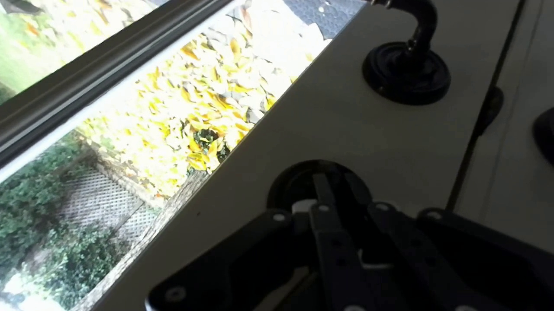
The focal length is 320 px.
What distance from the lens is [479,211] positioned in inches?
7.48

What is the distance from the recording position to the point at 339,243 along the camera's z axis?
0.098 meters

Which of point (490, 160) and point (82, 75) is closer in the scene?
point (490, 160)

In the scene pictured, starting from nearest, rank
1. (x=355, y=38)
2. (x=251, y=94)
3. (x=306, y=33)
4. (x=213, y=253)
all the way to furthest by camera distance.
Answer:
(x=213, y=253) → (x=355, y=38) → (x=306, y=33) → (x=251, y=94)

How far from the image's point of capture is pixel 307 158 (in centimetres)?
21.2

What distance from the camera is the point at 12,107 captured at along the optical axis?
0.225m

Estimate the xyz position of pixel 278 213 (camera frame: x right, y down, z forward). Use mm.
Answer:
(-1, 21, 121)

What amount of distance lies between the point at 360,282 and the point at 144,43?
28.8 cm

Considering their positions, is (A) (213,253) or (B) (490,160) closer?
(A) (213,253)

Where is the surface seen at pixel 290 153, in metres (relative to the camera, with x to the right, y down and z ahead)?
(0.007, -0.003, 0.214)

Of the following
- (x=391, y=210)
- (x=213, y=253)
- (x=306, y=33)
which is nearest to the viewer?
(x=213, y=253)

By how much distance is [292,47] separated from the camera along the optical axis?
6.377 ft

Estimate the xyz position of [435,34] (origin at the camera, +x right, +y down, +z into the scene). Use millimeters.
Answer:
(146, -116, 296)

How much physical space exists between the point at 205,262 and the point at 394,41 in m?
0.269

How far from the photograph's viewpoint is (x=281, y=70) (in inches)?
84.70

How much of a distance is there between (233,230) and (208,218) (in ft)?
0.054

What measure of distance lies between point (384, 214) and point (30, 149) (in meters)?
0.250

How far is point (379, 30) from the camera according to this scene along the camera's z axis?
0.981 feet

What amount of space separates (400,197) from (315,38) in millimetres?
1732

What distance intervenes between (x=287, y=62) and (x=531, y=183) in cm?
196.2

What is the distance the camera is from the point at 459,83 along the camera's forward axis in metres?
0.257

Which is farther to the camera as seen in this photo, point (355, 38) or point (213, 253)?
point (355, 38)

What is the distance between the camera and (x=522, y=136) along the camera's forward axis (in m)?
0.226
